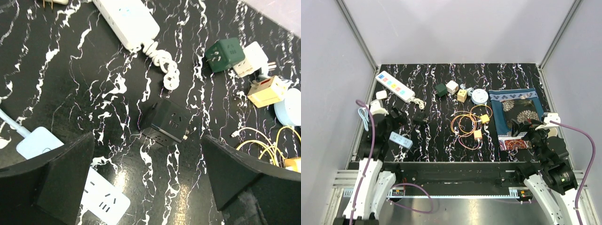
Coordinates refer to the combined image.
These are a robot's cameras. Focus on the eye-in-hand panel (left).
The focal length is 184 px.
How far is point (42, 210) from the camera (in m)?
0.077
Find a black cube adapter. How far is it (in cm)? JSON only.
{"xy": [167, 122], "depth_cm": 29.0}
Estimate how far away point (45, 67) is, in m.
0.300
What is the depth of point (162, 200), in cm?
31.8
